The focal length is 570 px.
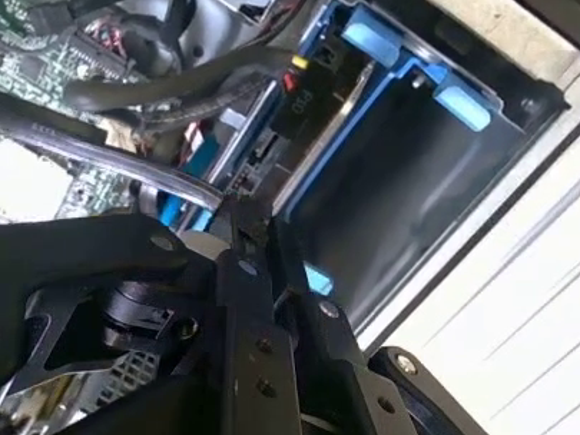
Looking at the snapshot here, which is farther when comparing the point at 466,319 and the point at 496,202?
the point at 466,319

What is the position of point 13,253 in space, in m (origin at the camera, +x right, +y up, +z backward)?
(-0.042, -0.005, -0.082)

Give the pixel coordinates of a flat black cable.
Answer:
(39, 125)

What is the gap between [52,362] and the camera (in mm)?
90

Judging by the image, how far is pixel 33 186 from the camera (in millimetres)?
316

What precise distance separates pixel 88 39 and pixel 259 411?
0.261 meters

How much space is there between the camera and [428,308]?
14.81 inches

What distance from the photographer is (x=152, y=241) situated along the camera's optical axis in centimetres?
10.6

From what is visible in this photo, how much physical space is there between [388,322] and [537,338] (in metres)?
0.244

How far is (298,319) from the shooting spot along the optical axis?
0.118 m

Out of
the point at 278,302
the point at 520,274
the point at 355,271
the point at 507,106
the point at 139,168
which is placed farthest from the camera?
the point at 520,274

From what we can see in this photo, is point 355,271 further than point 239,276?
Yes

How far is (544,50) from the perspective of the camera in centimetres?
14.9

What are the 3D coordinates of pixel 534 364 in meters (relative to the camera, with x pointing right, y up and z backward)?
(0.165, -0.100, -0.391)

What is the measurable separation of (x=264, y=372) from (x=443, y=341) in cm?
32.5

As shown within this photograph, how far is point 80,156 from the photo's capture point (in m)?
0.145

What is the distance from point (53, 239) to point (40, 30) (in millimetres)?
212

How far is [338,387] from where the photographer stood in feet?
0.310
